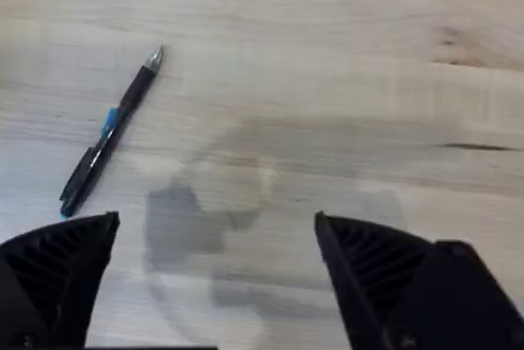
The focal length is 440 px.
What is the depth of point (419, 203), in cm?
33.1
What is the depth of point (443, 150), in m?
0.328
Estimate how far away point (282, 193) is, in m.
0.334
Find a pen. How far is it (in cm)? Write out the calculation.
Location: (88, 171)
Opposite edges: (63, 215), (154, 52)
Apparent size = √((154 - 63)² + (215 - 52)²) = 187 px
True size ≈ 14.1 cm
Distance = focal length · true size / apparent size = 440 · 14.1 / 187 = 33.2 cm
